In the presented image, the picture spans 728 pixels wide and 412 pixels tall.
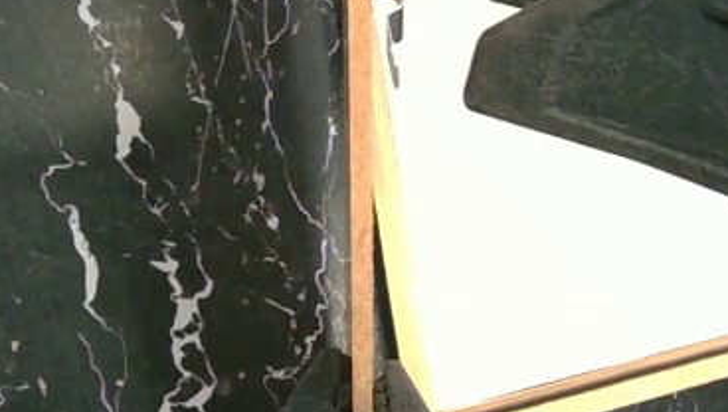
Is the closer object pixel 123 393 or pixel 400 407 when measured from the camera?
pixel 400 407

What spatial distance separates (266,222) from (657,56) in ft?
1.08

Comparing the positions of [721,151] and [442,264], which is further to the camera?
[442,264]

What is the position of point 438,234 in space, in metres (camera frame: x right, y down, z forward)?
(0.039, 0.016, 0.454)

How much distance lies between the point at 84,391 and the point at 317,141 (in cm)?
17.1

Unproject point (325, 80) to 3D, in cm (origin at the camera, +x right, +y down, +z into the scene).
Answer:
(-1.9, -6.2, 43.7)

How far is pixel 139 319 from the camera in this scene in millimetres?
427

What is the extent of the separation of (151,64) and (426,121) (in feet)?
0.46

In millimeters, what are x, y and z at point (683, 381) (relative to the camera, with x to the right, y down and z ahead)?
(188, 103, 493)

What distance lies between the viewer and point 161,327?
0.43 metres

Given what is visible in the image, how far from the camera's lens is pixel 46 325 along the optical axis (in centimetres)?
41.5

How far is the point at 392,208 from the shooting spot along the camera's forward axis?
1.439 feet

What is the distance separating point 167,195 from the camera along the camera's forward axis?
42.3 centimetres

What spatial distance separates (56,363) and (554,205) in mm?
273

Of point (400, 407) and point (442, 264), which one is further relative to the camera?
point (442, 264)

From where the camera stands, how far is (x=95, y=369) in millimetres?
424

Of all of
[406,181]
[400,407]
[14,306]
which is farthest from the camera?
[406,181]

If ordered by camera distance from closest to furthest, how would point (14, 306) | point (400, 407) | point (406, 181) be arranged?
point (400, 407), point (14, 306), point (406, 181)

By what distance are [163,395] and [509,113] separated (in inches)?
13.66

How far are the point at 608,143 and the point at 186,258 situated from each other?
328 mm

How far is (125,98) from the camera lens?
1.353 feet

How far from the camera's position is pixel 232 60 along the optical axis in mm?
424

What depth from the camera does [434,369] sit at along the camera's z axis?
0.46 meters
